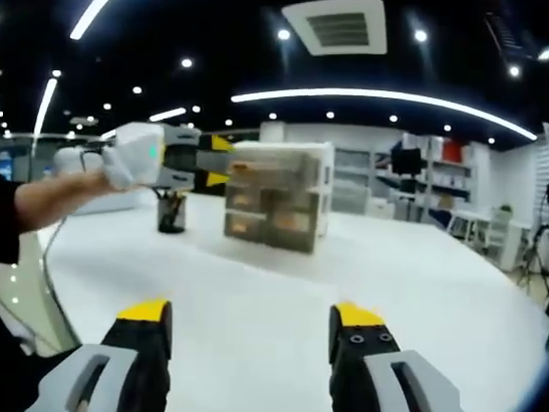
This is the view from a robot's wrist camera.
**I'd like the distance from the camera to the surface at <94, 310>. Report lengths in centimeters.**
about 16.1 cm

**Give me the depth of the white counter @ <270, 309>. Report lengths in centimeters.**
about 24.6 cm

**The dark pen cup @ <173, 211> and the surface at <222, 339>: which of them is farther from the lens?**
the dark pen cup @ <173, 211>

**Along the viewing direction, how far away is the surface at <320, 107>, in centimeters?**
about 477.5 cm

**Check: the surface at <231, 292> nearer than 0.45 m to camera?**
yes

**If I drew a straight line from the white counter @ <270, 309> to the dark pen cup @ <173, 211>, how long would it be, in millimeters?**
about 387 mm

